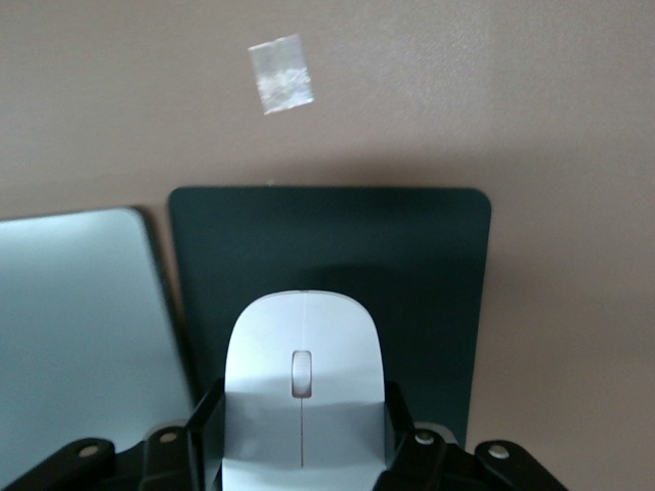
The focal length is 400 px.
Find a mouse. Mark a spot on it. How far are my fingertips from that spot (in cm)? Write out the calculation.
Where the fingertips would meet: pixel (305, 399), depth ≈ 16.4 cm
Mouse: pixel (303, 383), depth ≈ 13.8 cm
Forward = object depth - fingertip depth = 13.8 - 16.4 = -2.6 cm
Right of the fingertips ≈ 0.1 cm
Down from the fingertips ≈ -1.6 cm
Total distance = sqrt(forward^2 + right^2 + down^2) = sqrt((-2.6)^2 + 0.1^2 + (-1.6)^2) = 3.1 cm
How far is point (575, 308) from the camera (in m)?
0.19
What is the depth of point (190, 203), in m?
0.20
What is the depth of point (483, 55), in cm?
16.5
